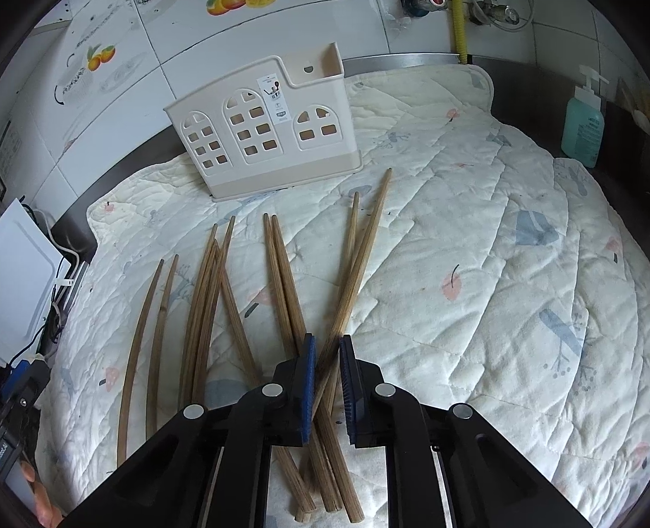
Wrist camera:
The depth of the quilted white cloth near x=469, y=253 is 6.1 inches.
Depth comparison of pixel x=320, y=271 and pixel x=389, y=175: the farther is pixel x=389, y=175.
The actual distance between pixel x=219, y=193 and the quilted white cloth near x=469, y=253 is close to 11.0 inches.
Along the camera's viewing axis, pixel x=166, y=146 is 12.4 inches out.
